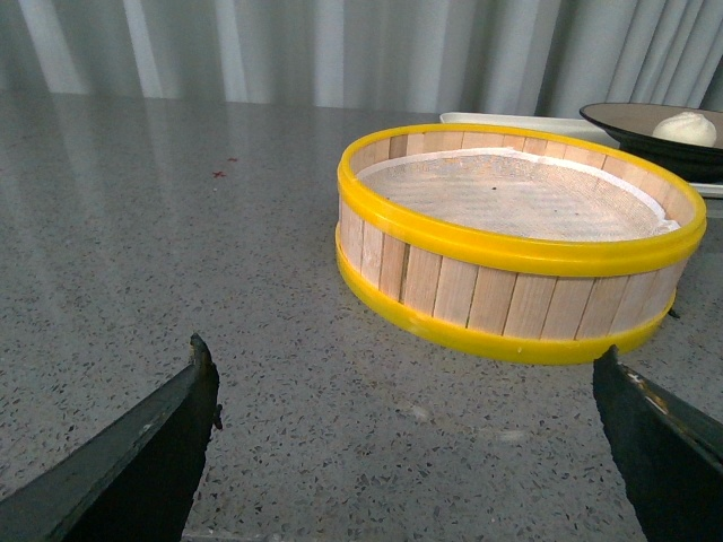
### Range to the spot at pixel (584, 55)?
67.6 centimetres

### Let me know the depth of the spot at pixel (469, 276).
20.9 centimetres

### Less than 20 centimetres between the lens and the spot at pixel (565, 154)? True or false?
False

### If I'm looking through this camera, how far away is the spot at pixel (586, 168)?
35.1 centimetres

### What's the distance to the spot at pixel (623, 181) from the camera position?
32.7 centimetres

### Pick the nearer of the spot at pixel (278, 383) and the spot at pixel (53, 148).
The spot at pixel (278, 383)

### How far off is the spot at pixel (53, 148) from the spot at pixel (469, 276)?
50.1 centimetres

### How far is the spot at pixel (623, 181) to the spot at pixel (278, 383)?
28.6 centimetres

